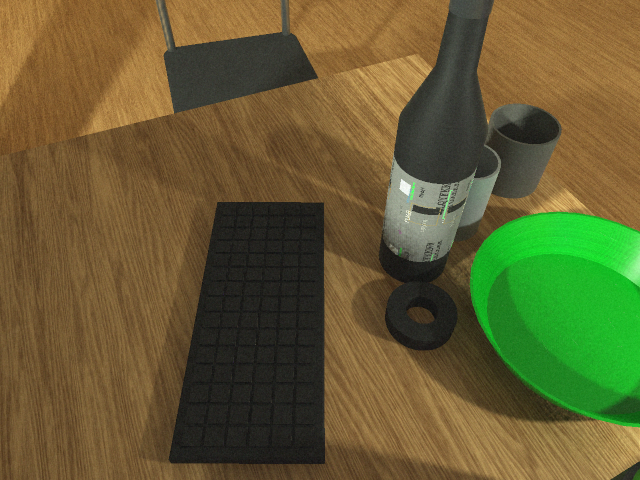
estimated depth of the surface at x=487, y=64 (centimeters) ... 243.2
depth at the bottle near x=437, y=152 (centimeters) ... 40.9
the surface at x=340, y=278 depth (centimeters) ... 55.3
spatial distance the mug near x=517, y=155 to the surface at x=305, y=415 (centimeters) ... 38.0
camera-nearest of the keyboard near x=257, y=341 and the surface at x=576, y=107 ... keyboard near x=257, y=341
